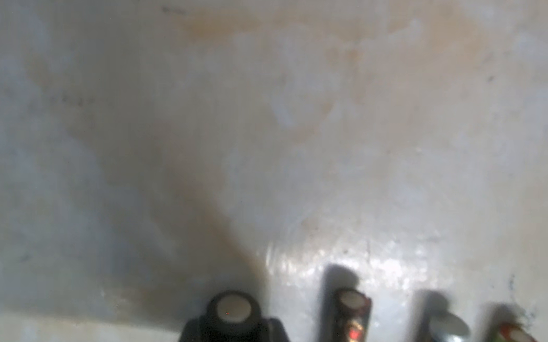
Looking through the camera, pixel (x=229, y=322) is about 0.089 m away.
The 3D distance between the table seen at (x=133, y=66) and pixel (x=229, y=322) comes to 0.062 m.
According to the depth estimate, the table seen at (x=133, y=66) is 0.076 m from the camera.
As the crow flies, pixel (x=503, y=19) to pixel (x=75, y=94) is 0.100 m.
